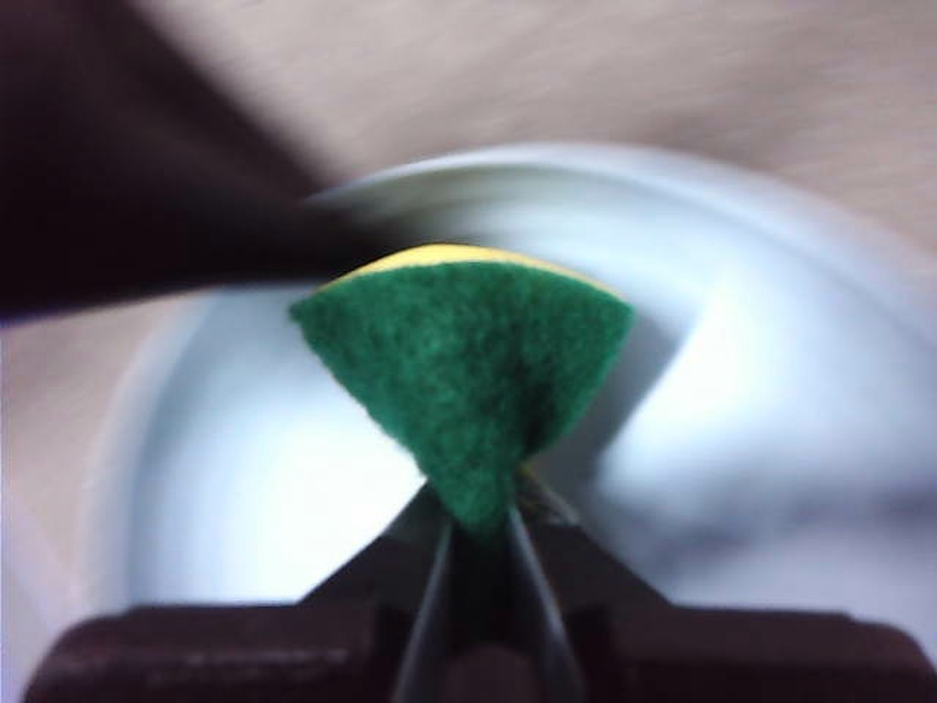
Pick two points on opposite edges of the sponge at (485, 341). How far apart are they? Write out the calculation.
True size ≈ 4.9 cm
Edge pixels: (384, 428), (568, 271)
Size in the image = √((568 - 384)² + (428 - 271)²) = 242 px
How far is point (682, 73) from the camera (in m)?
0.313
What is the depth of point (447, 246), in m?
0.164
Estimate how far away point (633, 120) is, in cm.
30.5
